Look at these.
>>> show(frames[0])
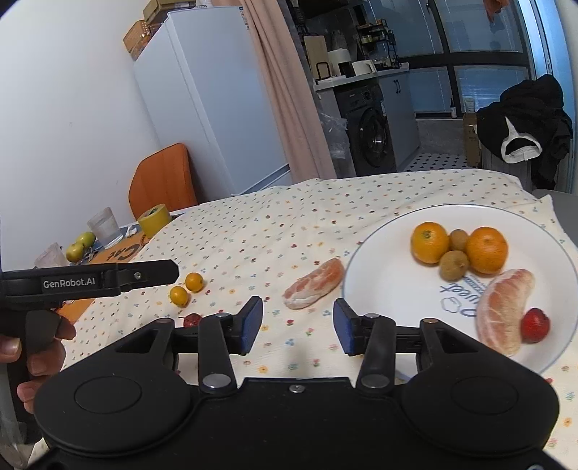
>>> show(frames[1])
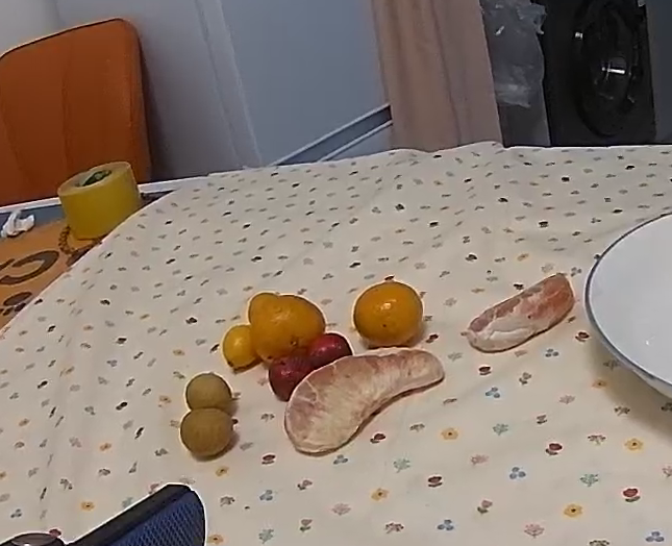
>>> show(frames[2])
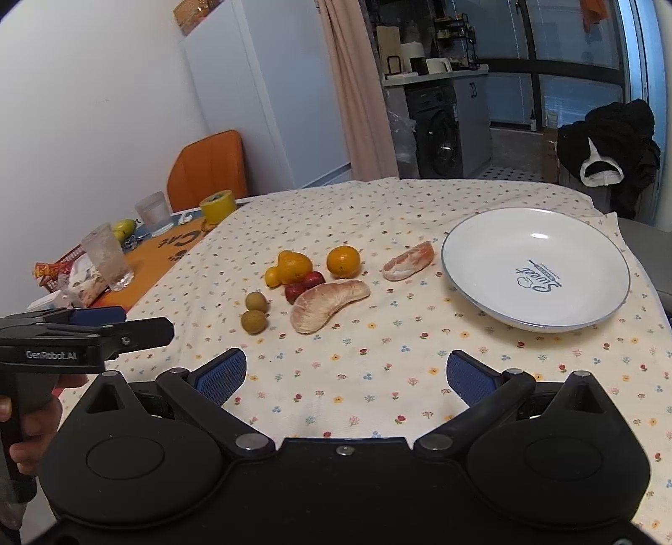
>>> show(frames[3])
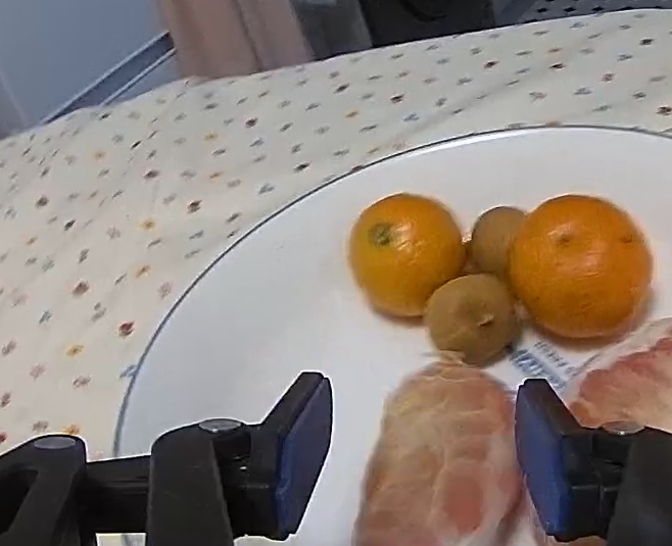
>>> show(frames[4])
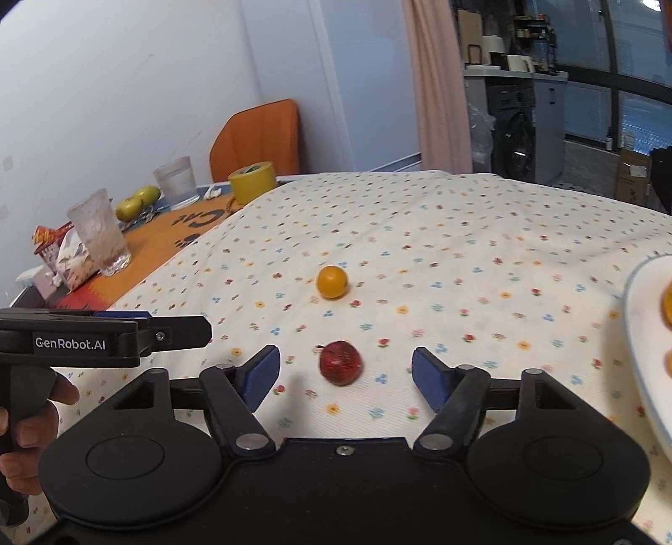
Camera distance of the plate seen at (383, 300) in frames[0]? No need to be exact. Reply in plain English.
The distance from the camera to the plate seen at (383, 300) in frames[0] is 221mm.
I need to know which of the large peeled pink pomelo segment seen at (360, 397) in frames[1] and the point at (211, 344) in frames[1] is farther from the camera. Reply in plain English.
Given the large peeled pink pomelo segment seen at (360, 397) in frames[1] and the point at (211, 344) in frames[1], the farther one from the lens is the point at (211, 344) in frames[1].
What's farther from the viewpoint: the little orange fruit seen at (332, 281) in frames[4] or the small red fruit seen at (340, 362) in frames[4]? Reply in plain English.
Comparing how far the little orange fruit seen at (332, 281) in frames[4] and the small red fruit seen at (340, 362) in frames[4] are from the camera, the farther is the little orange fruit.
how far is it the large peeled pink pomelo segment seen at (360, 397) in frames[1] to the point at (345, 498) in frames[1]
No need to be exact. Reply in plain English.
The direct distance between the large peeled pink pomelo segment seen at (360, 397) in frames[1] and the point at (345, 498) in frames[1] works out to 62mm.
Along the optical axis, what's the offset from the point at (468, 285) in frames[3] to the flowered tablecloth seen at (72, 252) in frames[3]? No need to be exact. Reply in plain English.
Along the optical axis, the flowered tablecloth seen at (72, 252) in frames[3] is offset behind the point at (468, 285) in frames[3] by 144mm.
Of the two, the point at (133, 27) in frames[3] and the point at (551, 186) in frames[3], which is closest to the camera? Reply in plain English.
In the depth comparison of the point at (133, 27) in frames[3] and the point at (551, 186) in frames[3], the closer one is the point at (551, 186) in frames[3].
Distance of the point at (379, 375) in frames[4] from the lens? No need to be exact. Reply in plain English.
The point at (379, 375) in frames[4] is at a depth of 181mm.
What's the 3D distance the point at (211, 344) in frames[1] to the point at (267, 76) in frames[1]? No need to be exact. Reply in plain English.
The distance from the point at (211, 344) in frames[1] to the point at (267, 76) in frames[1] is 836mm.
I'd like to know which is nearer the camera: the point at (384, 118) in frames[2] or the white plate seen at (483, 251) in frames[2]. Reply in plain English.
Comparing the point at (384, 118) in frames[2] with the white plate seen at (483, 251) in frames[2], the nearer to the camera is the white plate seen at (483, 251) in frames[2].
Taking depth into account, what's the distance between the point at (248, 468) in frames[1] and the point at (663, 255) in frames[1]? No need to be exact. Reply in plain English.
The point at (248, 468) in frames[1] and the point at (663, 255) in frames[1] are 262mm apart.
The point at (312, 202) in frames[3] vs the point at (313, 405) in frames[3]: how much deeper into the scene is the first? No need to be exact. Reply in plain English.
Behind the point at (313, 405) in frames[3], at a greater camera distance, sits the point at (312, 202) in frames[3], by 144mm.
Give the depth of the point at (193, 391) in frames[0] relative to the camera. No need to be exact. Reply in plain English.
The range from the camera to the point at (193, 391) in frames[0] is 53mm.
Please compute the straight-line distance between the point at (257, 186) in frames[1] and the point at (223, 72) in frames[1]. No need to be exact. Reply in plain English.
The actual distance between the point at (257, 186) in frames[1] and the point at (223, 72) in frames[1] is close to 533mm.
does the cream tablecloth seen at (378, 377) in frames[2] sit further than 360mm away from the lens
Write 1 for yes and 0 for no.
0
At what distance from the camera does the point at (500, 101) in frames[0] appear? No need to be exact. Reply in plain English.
The distance from the camera to the point at (500, 101) in frames[0] is 753mm.
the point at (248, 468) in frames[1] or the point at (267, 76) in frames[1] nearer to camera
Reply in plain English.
For the point at (248, 468) in frames[1] versus the point at (267, 76) in frames[1], closer to the camera is the point at (248, 468) in frames[1].
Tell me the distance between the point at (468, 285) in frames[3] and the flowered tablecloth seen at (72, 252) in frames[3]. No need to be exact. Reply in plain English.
Going straight from the point at (468, 285) in frames[3] to the flowered tablecloth seen at (72, 252) in frames[3] covers 224mm.
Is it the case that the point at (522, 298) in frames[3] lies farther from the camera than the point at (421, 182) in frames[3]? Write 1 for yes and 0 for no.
0
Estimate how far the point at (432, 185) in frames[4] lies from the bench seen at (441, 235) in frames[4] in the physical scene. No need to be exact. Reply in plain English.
The direct distance between the bench seen at (441, 235) in frames[4] and the point at (432, 185) in frames[4] works out to 134mm.
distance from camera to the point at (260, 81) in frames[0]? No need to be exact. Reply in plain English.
Measured from the camera, the point at (260, 81) in frames[0] is 1070mm away.
